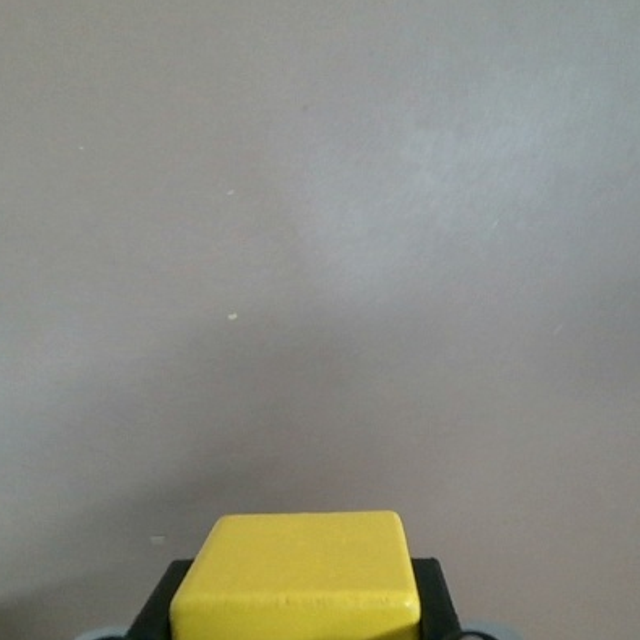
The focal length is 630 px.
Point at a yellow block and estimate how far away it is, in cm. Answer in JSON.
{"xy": [297, 608], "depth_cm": 12.2}
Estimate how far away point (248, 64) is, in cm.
36.5
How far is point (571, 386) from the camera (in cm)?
39.1
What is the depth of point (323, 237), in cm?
38.0
